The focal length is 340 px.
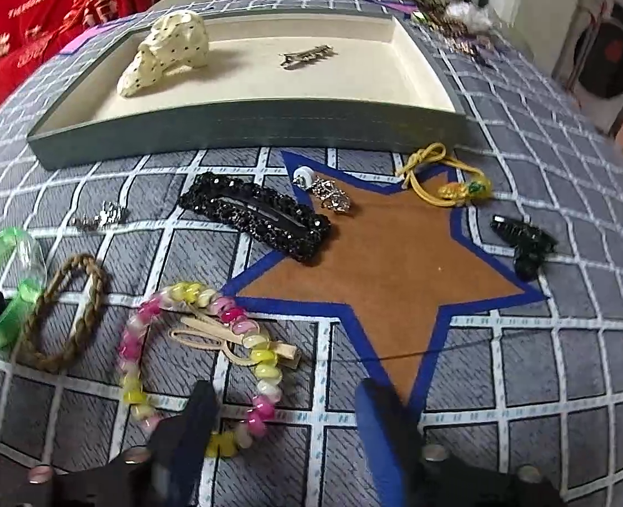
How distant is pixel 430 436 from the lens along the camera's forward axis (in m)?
0.112

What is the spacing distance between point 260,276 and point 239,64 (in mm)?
219

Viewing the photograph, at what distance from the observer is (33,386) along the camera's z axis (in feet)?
0.372

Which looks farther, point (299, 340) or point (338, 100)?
point (338, 100)

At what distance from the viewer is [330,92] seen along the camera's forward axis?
236 millimetres

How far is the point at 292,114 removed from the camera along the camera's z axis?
17.9 cm

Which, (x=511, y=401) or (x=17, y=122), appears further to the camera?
(x=17, y=122)

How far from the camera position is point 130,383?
116 mm

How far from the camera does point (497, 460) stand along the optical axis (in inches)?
4.14

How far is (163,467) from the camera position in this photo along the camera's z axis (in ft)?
0.206

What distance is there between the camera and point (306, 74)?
25.2cm

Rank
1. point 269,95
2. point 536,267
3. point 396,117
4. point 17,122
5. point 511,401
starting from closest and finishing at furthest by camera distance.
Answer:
point 511,401
point 536,267
point 396,117
point 269,95
point 17,122

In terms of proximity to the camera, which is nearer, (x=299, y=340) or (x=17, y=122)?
(x=299, y=340)

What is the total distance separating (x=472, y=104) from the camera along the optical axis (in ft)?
0.819

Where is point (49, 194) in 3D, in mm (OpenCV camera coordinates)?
(-177, -49, 183)

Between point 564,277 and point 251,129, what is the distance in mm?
198

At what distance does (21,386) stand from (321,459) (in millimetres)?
147

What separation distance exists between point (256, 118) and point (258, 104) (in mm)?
10

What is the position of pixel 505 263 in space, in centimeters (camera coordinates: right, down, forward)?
(10.2, 0.2, 15.9)

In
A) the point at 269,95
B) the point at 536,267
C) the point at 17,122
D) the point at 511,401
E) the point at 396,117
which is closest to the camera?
the point at 511,401

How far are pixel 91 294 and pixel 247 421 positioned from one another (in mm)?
97

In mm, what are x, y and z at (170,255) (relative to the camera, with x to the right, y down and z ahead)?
(-67, 0, 154)

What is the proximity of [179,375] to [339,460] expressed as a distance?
7.1 centimetres
